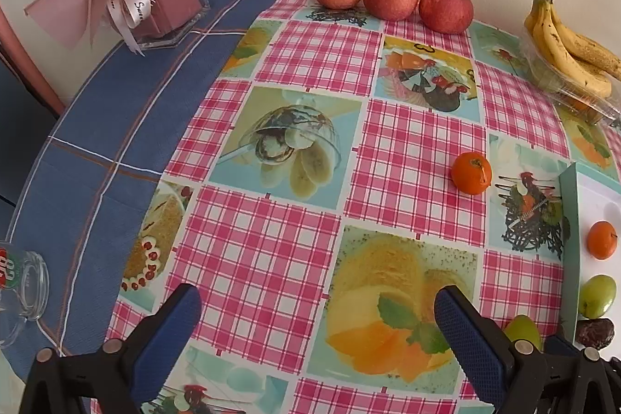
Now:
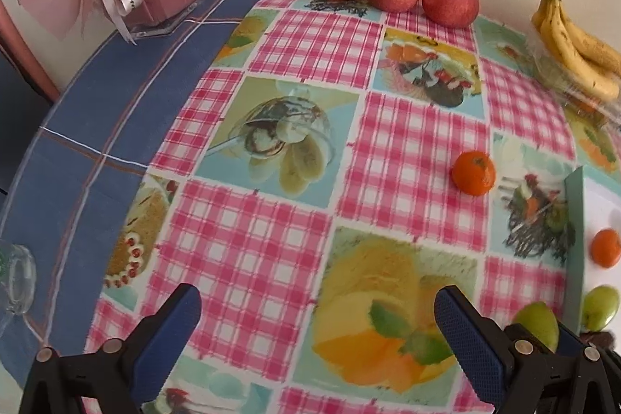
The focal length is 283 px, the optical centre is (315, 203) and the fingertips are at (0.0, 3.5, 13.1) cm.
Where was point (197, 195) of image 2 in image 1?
[211, 200]
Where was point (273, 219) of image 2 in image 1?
[285, 221]
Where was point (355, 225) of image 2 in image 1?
[362, 225]
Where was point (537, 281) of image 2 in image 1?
[535, 273]
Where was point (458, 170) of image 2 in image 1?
[457, 171]
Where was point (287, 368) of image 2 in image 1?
[302, 360]
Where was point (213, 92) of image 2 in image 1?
[222, 102]
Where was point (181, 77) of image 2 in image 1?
[189, 88]
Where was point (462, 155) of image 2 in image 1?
[460, 157]
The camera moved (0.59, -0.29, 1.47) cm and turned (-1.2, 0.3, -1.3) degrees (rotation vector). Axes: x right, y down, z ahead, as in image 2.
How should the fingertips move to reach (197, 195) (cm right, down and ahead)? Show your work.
Same point in image 1: (211, 200)
Lens distortion: too large to triangulate
Depth by eye ≈ 21.1 cm
Right of the camera ≈ -9.4 cm
Down from the camera ≈ -0.6 cm
Offset = (right, down, depth) − fingertips = (-9.4, -0.6, 21.1) − (0.0, 3.5, 13.1) = (-9.4, -4.1, 8.0) cm
Between the fingers? no
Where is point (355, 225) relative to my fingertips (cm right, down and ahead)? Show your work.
Same point in image 1: (362, 225)
Lens distortion: small
With the camera's turn undone = (362, 225) rotated by (1.2, -0.3, 1.3) degrees = (360, 220)
Disparity in x = 360 − 355 = 5 px, too small to triangulate
Depth by eye ≈ 19.9 cm
Right of the camera = (x − centre x) × depth / focal length = (355 − 315) × 19.9 / 283 = 2.8 cm
Down from the camera = (y − centre y) × depth / focal length = (225 − 203) × 19.9 / 283 = 1.5 cm
Offset = (right, down, depth) − fingertips = (2.8, 1.5, 19.9) − (0.0, 3.5, 13.1) = (2.8, -2.0, 6.8) cm
Between the fingers? no
